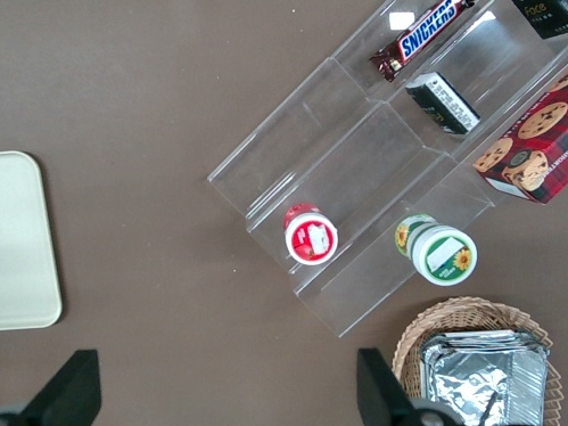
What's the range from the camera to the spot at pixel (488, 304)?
Its depth is about 636 millimetres.

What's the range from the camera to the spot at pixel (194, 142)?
Its depth is about 603 millimetres.

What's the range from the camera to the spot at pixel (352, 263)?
Its depth is about 603 millimetres.

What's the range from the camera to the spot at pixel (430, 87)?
Its depth is about 458 millimetres.

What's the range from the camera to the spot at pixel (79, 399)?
Its depth is about 124 millimetres.

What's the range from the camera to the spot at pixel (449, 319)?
Its depth is about 652 millimetres.

